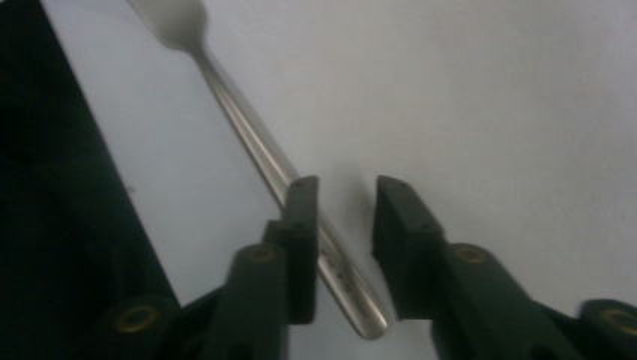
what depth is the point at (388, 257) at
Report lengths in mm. 85 mm
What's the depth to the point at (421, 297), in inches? 3.0 in
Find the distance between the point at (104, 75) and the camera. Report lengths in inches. 5.3 in
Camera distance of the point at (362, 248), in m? 0.121 m
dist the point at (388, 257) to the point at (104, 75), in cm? 13.3 cm
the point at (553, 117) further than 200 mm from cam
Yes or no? No
